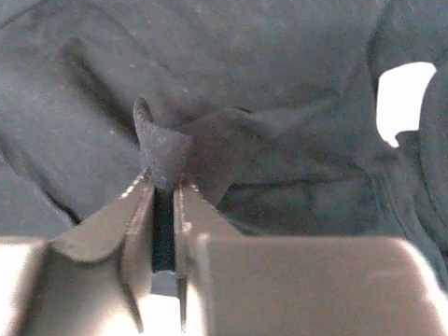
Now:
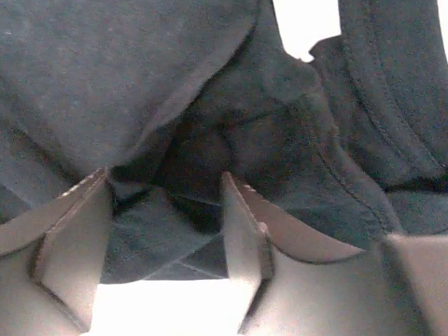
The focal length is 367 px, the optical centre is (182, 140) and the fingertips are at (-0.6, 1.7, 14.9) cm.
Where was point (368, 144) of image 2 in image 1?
[425, 216]
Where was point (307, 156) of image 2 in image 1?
[383, 216]
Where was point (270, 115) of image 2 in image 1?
[353, 179]
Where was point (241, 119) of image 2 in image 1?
[325, 178]
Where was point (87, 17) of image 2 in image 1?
[205, 69]
